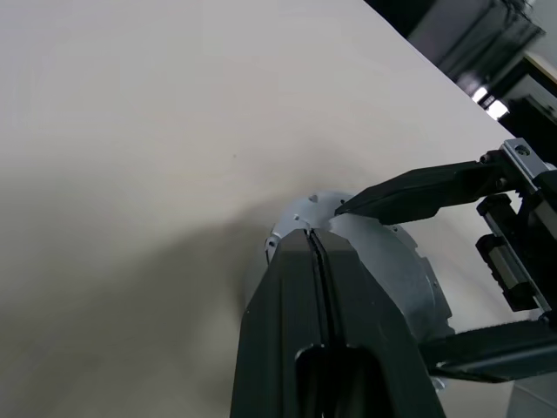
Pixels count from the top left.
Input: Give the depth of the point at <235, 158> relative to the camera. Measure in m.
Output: Somewhere near 0.193 m.
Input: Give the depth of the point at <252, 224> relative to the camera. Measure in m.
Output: Somewhere near 0.173 m.
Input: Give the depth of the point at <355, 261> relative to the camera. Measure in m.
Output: Somewhere near 0.074 m.
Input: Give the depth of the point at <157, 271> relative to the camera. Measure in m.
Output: Somewhere near 0.136 m.
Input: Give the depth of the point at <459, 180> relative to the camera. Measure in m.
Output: Somewhere near 0.156 m.
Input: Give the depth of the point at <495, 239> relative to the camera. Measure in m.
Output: Somewhere near 0.160 m.
